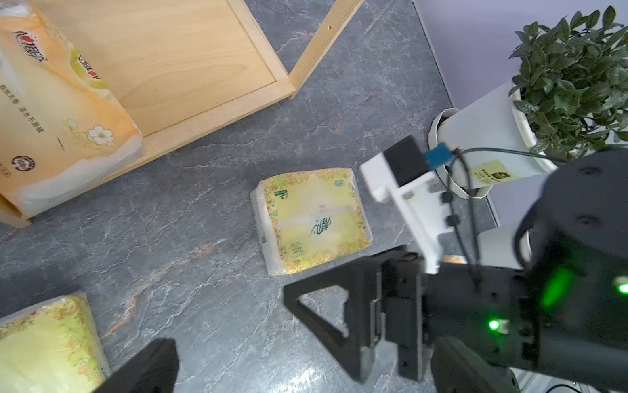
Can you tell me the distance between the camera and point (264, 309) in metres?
0.292

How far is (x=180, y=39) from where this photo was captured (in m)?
0.296

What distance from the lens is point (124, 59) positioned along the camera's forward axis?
0.865 ft

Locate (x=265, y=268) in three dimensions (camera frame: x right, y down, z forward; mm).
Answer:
(-55, 76, 302)

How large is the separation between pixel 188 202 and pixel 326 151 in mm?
193

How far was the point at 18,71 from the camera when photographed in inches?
7.38

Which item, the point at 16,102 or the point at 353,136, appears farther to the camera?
the point at 353,136

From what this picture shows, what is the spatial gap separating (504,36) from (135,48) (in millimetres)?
640

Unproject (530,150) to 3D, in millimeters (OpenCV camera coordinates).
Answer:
(290, -58, 385)

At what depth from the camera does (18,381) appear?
0.525 ft

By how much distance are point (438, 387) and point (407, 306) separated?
7.6 cm

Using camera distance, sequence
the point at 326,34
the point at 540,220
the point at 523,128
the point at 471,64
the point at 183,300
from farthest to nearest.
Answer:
the point at 471,64
the point at 523,128
the point at 326,34
the point at 183,300
the point at 540,220

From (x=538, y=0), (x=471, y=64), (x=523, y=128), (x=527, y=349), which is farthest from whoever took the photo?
(x=471, y=64)

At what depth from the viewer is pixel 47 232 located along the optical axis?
21.7 centimetres

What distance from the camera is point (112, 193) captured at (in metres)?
0.246

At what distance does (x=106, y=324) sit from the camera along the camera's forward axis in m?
0.223

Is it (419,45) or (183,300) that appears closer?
(183,300)

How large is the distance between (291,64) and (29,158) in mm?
310

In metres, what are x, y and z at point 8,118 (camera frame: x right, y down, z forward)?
(-0.214, -0.051, 0.178)

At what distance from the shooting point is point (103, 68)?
0.829ft

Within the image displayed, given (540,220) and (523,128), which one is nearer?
(540,220)

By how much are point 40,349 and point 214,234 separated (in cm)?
14.8

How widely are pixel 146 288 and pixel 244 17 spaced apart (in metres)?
0.314
